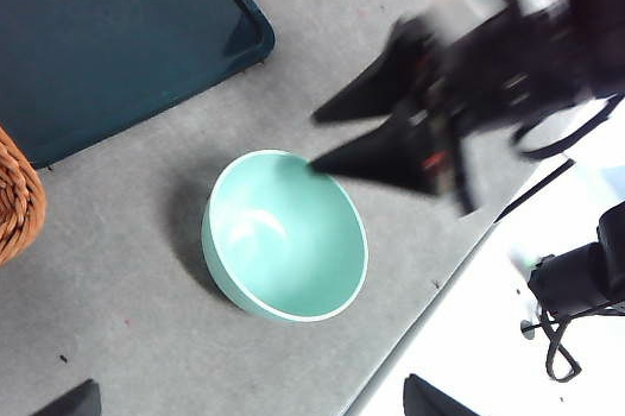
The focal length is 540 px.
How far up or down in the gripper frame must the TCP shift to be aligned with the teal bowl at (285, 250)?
Move 6.3 cm down.
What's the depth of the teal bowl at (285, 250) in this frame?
About 40.8 cm from the camera.
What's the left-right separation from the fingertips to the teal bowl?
Probably 2.3 cm right.
